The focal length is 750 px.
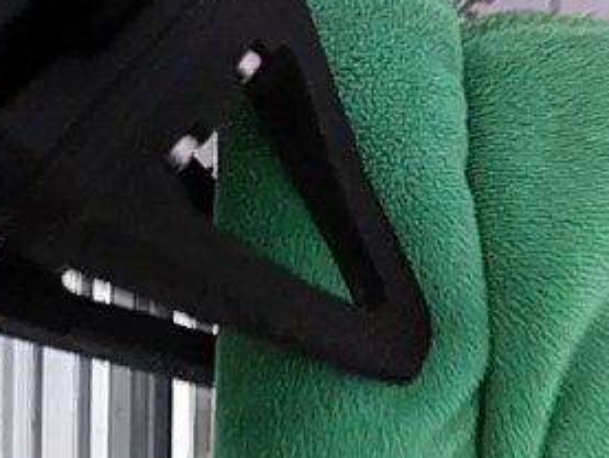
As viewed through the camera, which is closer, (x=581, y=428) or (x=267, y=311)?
(x=267, y=311)

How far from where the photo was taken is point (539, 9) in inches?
6.66

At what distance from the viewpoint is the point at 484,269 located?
0.147 metres

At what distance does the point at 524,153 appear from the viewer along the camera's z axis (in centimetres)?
14.7

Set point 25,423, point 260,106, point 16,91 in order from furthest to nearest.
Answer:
point 25,423
point 260,106
point 16,91

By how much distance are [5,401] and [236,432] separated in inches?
6.84

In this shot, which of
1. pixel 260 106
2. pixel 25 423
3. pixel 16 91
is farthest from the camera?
pixel 25 423

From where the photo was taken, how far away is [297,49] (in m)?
0.125

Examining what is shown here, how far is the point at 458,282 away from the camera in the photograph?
14.2 centimetres

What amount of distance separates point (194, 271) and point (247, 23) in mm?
41

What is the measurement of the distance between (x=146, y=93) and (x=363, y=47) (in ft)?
0.185

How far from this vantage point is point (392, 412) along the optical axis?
13.4cm

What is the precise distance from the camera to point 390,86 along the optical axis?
14.1 centimetres

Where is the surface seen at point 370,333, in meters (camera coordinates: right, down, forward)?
(0.012, 0.018, 0.130)

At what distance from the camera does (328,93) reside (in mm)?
131

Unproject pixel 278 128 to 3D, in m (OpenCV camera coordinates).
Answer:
(-0.005, -0.018, 0.136)

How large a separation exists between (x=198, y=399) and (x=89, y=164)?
0.163 meters

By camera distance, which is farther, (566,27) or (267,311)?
(566,27)

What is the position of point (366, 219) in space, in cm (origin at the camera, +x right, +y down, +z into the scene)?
(1.1, -0.2, 13.4)

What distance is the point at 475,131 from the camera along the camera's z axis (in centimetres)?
15.2

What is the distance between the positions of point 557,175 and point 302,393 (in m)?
0.065

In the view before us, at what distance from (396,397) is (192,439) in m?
0.124
